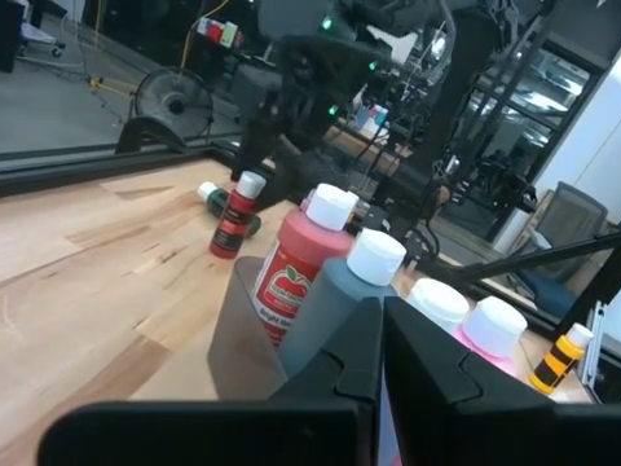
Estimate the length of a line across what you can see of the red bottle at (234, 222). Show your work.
True size ≈ 10.4 cm
Endpoints: (222, 258), (253, 173)
Size in the image = √((253 - 222)² + (258 - 173)²) = 90 px
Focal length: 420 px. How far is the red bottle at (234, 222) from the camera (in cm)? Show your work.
Distance = focal length · true size / size in the image = 420 · 10.4 / 90 = 48.5 cm
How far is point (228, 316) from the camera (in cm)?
28.7
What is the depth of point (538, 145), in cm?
350.8
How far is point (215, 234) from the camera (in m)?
0.471
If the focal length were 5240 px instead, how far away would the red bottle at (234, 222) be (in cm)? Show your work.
Distance = focal length · true size / size in the image = 5240 · 10.4 / 90 = 605.5 cm
